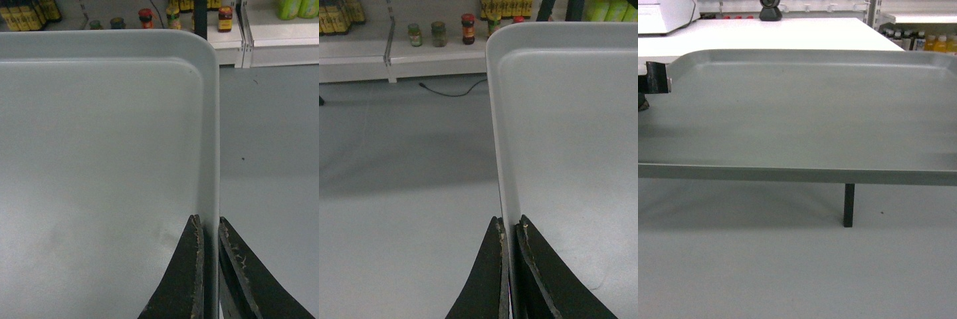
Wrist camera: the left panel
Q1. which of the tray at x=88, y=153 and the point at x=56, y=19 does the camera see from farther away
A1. the point at x=56, y=19

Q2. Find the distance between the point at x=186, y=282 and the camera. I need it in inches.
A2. about 2.6 in

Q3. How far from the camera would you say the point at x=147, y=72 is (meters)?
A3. about 0.161 m

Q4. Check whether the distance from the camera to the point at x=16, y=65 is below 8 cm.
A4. no

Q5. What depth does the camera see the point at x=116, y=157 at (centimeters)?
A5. about 13.0 cm

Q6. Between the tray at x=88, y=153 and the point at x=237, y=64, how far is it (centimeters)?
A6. about 147.5 cm

